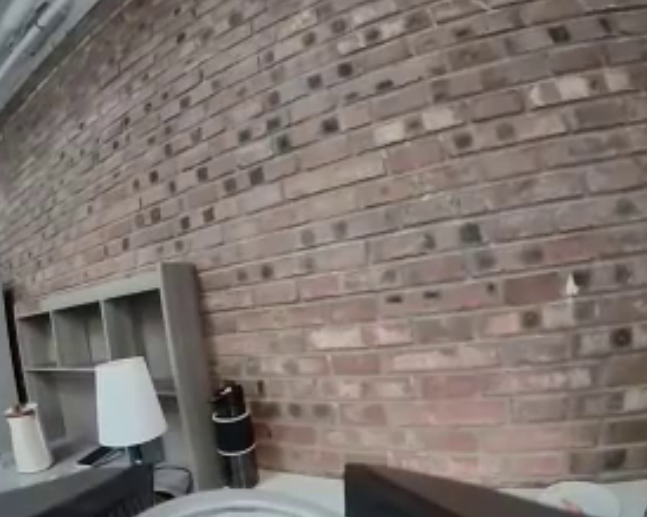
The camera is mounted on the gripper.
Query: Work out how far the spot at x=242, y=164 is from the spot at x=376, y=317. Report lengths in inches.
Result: about 19.7 in
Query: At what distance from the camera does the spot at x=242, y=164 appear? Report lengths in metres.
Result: about 0.886 m
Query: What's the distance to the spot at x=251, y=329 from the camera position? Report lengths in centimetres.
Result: about 86.7 cm
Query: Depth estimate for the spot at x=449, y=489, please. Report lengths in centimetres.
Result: about 7.5 cm
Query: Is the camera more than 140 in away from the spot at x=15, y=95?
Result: no
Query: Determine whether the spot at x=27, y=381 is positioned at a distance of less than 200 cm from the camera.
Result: yes
